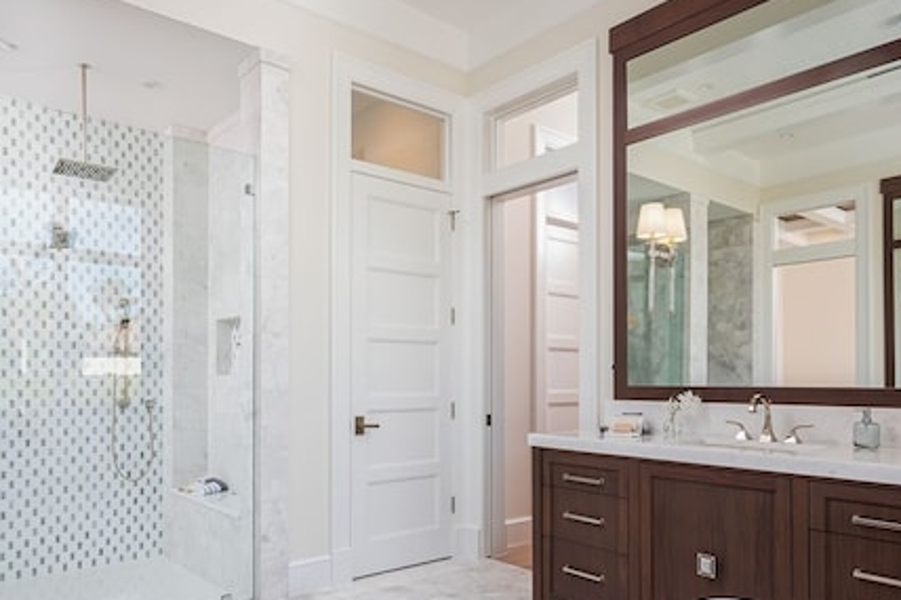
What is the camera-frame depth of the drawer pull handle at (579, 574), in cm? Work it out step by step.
Edges: (560, 568), (605, 581)
Physical span across the view ≈ 19.8 cm
Span in the image = √((605 − 560)² + (581 − 568)²) = 47 px
Focal length ≈ 680 px
Depth = focal length × physical span ÷ span in the image = 680 × 19.8 ÷ 47 = 286.5 cm
